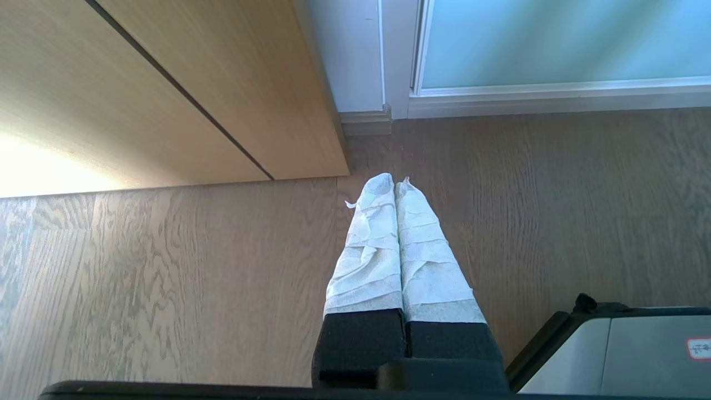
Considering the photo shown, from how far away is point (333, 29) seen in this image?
49.6cm

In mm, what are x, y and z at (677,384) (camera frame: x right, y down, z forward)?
(369, 205, 411)

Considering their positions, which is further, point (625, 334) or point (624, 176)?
point (624, 176)

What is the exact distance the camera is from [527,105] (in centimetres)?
74.2

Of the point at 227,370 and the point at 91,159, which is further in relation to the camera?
the point at 227,370

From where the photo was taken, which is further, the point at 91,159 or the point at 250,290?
the point at 250,290

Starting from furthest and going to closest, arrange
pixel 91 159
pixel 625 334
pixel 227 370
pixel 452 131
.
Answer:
1. pixel 452 131
2. pixel 227 370
3. pixel 91 159
4. pixel 625 334

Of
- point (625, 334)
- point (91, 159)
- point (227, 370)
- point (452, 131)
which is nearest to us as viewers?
point (625, 334)

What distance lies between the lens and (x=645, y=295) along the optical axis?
2.206 feet

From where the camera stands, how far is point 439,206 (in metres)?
0.736

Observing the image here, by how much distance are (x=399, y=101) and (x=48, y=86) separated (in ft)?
1.756

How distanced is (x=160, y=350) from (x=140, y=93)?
51.8 cm

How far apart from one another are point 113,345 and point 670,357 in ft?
2.948

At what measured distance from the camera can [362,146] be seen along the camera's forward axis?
779mm

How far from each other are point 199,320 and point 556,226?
28.65 inches

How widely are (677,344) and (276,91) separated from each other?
0.550m

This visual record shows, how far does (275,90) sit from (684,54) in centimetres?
68.3

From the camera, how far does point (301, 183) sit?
76.5 centimetres

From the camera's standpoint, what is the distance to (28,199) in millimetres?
795

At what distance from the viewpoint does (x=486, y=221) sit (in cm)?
72.6

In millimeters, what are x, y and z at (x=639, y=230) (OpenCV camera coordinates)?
(554, 50, 700)

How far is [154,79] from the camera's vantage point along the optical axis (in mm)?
394

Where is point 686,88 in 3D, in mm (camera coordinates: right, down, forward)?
(639, -224, 692)
